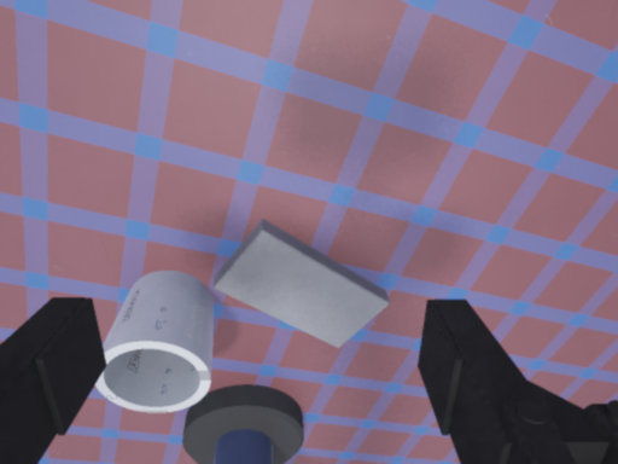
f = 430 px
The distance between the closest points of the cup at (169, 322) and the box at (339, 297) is 9 millimetres.
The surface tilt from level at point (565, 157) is 0 degrees.
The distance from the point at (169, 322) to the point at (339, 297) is 96 millimetres.
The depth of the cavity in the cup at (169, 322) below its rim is 53 millimetres.
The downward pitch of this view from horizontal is 55 degrees.
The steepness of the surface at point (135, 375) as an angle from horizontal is 87 degrees.
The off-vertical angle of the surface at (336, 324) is 90 degrees.
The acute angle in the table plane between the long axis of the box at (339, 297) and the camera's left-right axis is 38 degrees.
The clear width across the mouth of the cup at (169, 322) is 46 millimetres.
